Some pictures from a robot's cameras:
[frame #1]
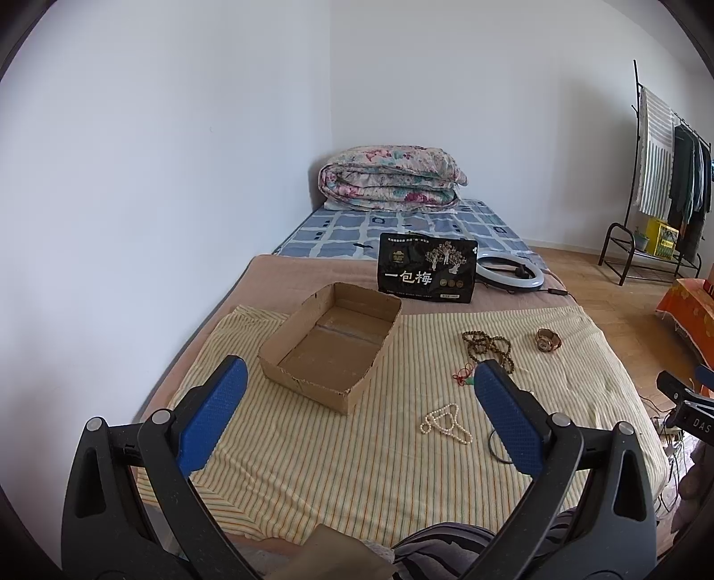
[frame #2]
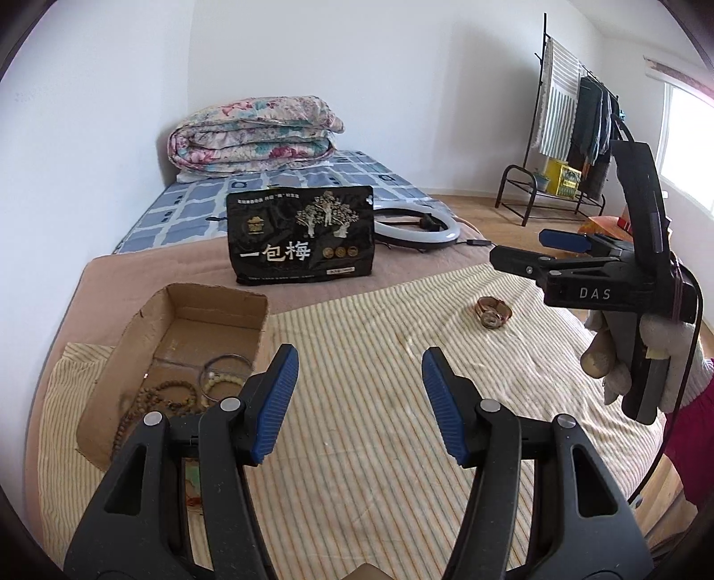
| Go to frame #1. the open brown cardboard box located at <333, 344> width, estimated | 0.179m |
